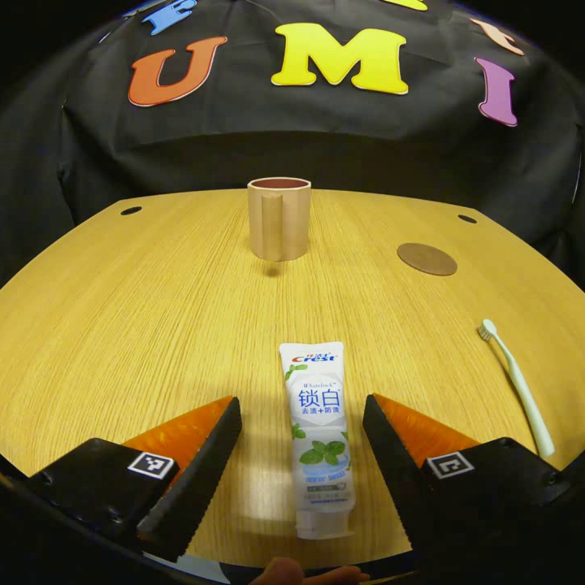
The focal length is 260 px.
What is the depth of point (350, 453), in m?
0.136
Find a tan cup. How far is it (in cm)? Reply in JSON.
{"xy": [279, 218], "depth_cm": 25.5}
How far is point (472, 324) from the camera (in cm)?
23.7
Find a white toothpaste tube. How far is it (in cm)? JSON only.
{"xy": [318, 431], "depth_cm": 13.9}
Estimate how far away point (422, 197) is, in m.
0.647
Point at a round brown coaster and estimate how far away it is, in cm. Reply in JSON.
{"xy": [427, 258], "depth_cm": 33.9}
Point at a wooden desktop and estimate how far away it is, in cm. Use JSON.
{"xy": [130, 324], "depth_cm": 21.0}
